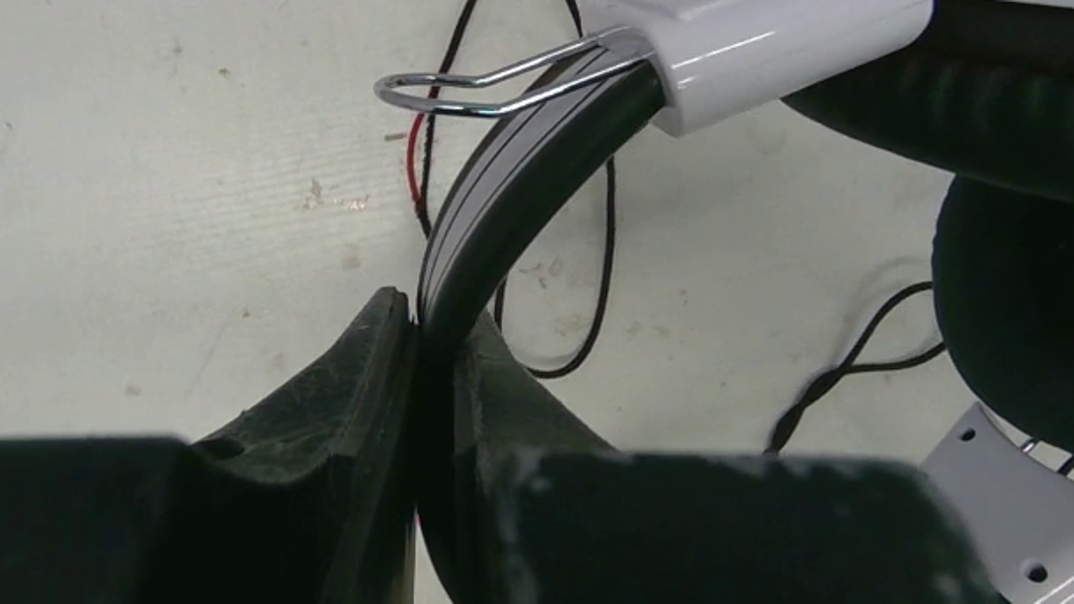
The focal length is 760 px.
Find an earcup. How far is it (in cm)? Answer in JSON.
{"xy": [1050, 99], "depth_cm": 9.2}
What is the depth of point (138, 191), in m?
0.40
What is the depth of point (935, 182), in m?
0.44
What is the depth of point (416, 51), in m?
0.41
